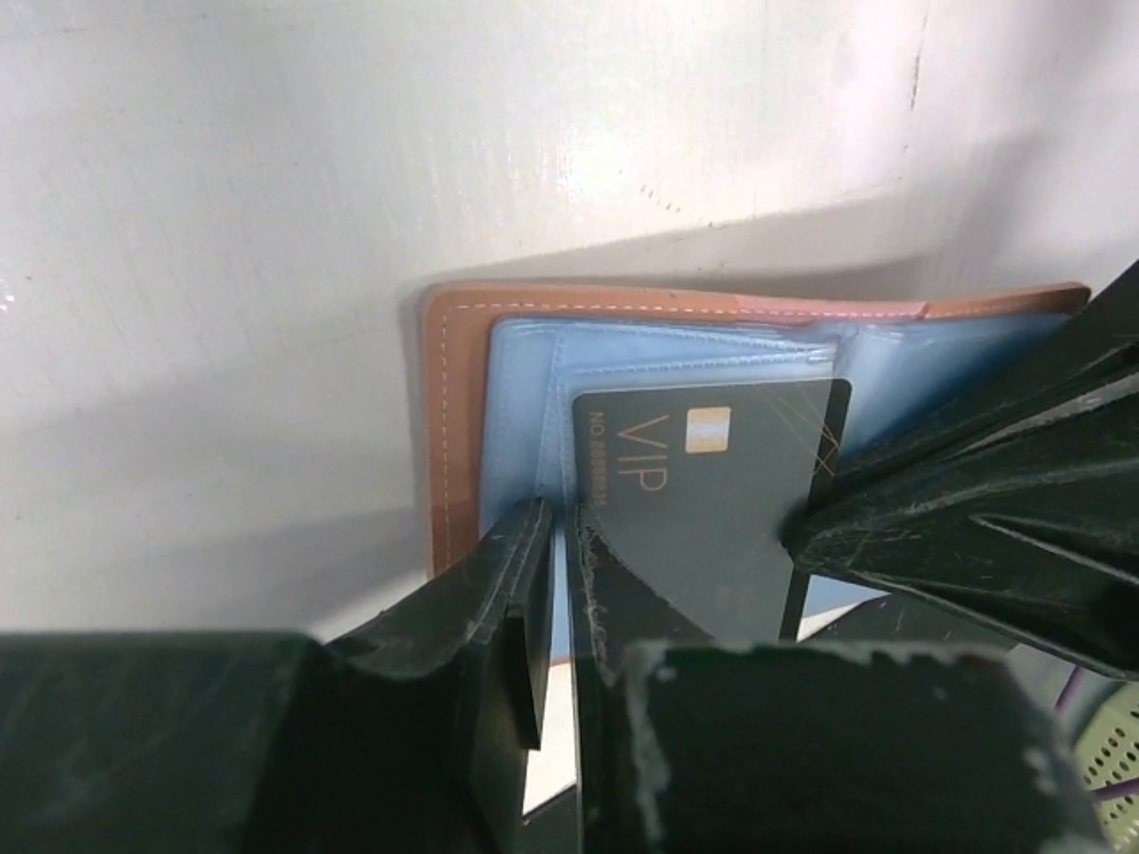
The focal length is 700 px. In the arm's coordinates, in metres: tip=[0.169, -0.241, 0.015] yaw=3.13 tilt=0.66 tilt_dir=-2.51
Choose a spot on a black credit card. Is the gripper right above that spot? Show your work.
Black credit card: at (694, 475)
Going straight down, the gripper lands at: (536, 490)
Error right in the image ~ 0.026 m
Error up in the image ~ 0.007 m
Image right, in the arm's axes = (cos(yaw), sin(yaw)) = (cos(3.13), sin(3.13)) = (-1.000, 0.012)
Image up, in the arm's axes = (-sin(yaw), cos(yaw)) = (-0.012, -1.000)
Move = error right * image right + error up * image up = 0.026 * (-1.000, 0.012) + 0.007 * (-0.012, -1.000) = (-0.026, -0.007) m
Goal = tip + move = (0.169, -0.241) + (-0.026, -0.007) = (0.143, -0.248) m
Length of the move = sqrt((-0.026)**2 + (-0.007)**2) = 0.027 m
Lined up (within 0.02 m)? 0.027 >= 0.02, so no
